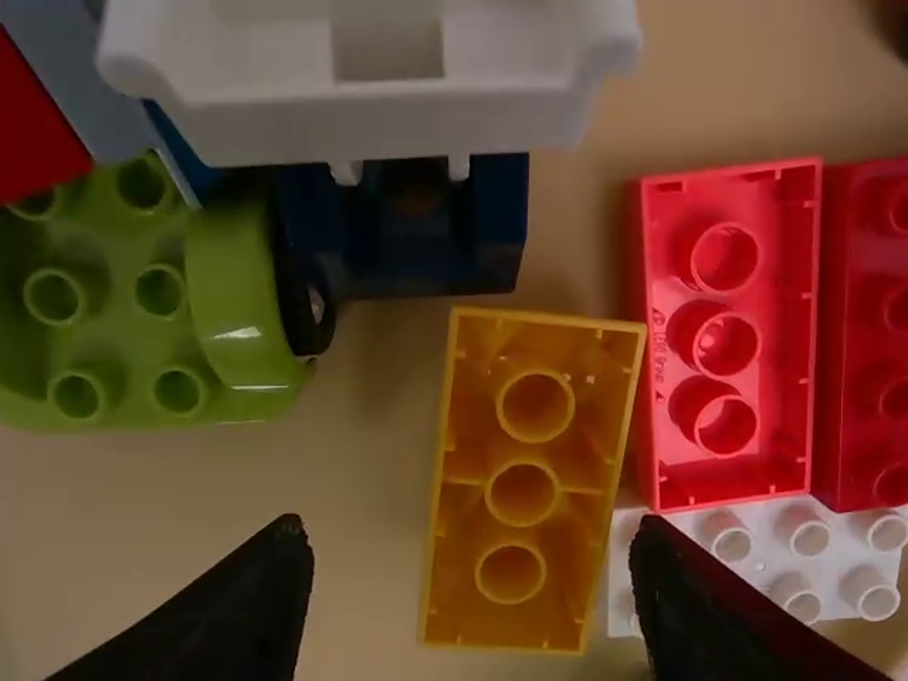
- To place the white block at pixel (263, 81) at the yellow-orange block at pixel (541, 386), which direction across the image would it travel, left or right?
- right
- With an aperture of 0.067 m, is the gripper wide enough for the yellow-orange block at pixel (541, 386)? True or false?
- true
- With the red block at pixel (727, 237) as the goal, is the required motion of the yellow-orange block at pixel (541, 386) to the left or to the right in the image?
- right
- If the robot picked up the white block at pixel (263, 81) and carried it over to the yellow-orange block at pixel (541, 386), would it move up or down in the image?
- down
